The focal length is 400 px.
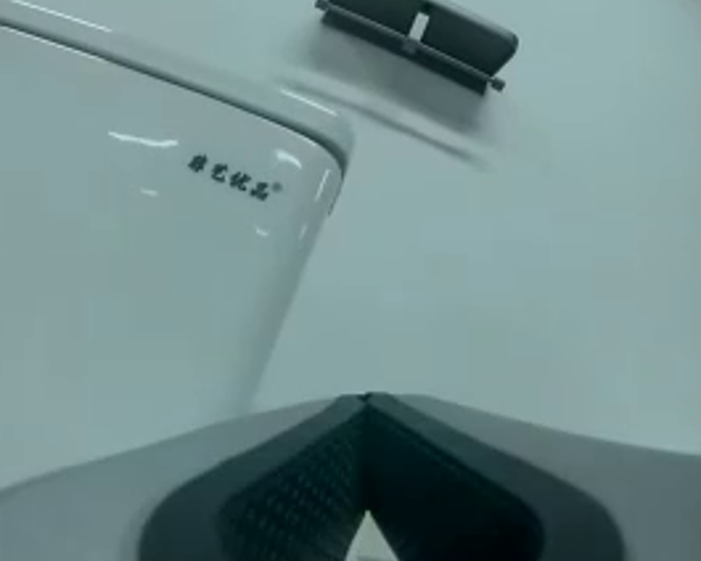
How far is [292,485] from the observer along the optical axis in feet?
0.28

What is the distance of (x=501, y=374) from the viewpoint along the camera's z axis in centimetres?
47.9

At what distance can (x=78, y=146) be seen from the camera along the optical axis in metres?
0.18

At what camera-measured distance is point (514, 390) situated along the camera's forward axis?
0.48m

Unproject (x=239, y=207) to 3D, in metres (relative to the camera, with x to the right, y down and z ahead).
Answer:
(-0.056, -0.036, 0.193)

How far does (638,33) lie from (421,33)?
0.69 m

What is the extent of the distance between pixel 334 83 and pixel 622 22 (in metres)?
0.77

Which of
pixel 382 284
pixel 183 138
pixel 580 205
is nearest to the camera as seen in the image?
pixel 183 138

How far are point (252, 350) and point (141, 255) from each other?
7.0 cm

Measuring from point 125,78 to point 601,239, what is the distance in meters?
0.63

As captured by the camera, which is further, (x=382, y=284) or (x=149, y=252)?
(x=382, y=284)

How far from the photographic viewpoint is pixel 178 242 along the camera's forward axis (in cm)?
18.4

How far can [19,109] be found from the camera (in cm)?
17.7

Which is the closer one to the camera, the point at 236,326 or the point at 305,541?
the point at 305,541

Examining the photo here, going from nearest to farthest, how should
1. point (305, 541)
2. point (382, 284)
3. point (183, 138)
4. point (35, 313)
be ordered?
point (305, 541) → point (35, 313) → point (183, 138) → point (382, 284)

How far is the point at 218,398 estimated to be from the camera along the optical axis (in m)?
0.18

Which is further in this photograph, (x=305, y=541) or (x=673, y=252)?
(x=673, y=252)

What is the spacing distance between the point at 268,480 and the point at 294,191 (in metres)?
0.15

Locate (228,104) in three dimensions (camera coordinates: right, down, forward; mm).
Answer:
(-69, -96, 201)

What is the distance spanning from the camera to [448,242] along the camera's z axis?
499mm

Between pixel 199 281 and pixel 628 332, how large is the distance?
1.966ft

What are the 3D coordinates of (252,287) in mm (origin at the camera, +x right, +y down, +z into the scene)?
(-47, 4, 189)

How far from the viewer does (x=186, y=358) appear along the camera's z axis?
0.579ft
